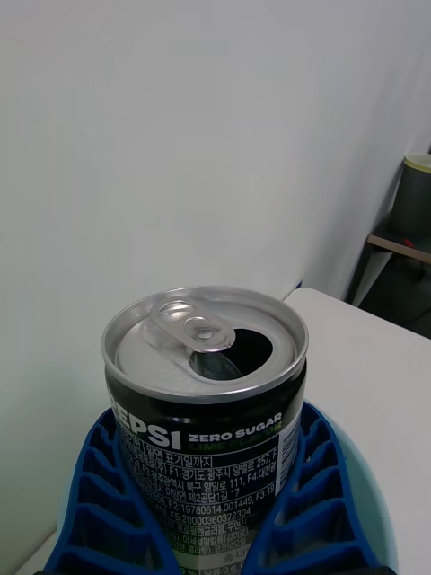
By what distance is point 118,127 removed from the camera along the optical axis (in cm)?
23.1

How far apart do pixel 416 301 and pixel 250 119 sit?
87.25 inches

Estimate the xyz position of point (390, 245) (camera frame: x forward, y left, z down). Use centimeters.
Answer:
(122.1, -61.2, -15.2)

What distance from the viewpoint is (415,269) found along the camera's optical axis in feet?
8.120

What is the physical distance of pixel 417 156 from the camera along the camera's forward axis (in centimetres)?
124.7

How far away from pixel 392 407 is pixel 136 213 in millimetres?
451

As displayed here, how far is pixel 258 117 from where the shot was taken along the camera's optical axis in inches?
14.13

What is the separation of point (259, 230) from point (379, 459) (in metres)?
0.328

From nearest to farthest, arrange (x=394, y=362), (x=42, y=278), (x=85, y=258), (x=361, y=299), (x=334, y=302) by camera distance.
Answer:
(x=42, y=278), (x=85, y=258), (x=394, y=362), (x=334, y=302), (x=361, y=299)

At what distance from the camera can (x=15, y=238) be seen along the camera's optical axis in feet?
0.671

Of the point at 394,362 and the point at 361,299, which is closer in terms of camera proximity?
the point at 394,362

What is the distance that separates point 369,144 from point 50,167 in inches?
28.94

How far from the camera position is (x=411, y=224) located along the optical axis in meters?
1.260

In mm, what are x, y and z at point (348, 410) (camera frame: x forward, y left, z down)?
(493, -189, 169)

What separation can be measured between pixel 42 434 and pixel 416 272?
2.674 metres

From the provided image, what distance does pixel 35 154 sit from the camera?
0.194 meters

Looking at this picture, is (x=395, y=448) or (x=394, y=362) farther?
(x=394, y=362)

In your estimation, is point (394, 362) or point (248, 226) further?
point (394, 362)

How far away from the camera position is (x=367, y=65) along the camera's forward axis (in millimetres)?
548

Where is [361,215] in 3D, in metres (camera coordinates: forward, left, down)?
(0.980, -0.410, -0.207)

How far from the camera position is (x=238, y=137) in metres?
0.347

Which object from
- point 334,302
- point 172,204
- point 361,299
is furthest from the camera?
point 361,299

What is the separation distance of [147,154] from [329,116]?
1.193 ft
